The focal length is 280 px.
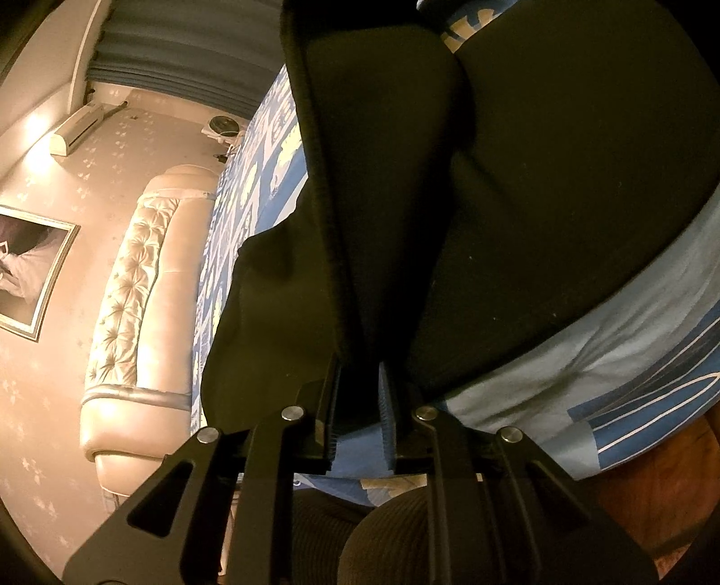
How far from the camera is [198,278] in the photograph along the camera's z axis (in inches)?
48.00

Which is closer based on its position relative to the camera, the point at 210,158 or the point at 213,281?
the point at 213,281

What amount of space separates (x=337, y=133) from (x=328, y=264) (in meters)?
0.059

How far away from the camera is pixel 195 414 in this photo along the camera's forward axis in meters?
0.778

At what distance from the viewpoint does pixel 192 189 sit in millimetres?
1475

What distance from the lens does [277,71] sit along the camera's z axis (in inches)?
80.11

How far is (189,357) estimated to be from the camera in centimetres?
100.7

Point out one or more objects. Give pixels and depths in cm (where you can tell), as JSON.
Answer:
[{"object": "tufted cream headboard", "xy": [135, 288], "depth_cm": 105.0}, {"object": "wall air conditioner", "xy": [81, 128]}]

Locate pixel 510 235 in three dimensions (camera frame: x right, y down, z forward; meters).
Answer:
(0.056, -0.021, 0.093)

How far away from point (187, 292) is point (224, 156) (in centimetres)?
126.5

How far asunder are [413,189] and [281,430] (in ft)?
0.328

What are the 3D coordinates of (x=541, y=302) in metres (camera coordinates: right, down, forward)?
(0.064, 0.004, 0.083)

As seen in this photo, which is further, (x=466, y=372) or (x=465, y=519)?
(x=466, y=372)

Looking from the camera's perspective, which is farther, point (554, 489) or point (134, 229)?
point (134, 229)

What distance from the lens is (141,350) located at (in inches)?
35.45

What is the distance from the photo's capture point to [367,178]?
0.110 meters

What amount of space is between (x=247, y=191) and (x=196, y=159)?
2025 mm

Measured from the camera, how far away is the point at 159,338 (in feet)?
3.159
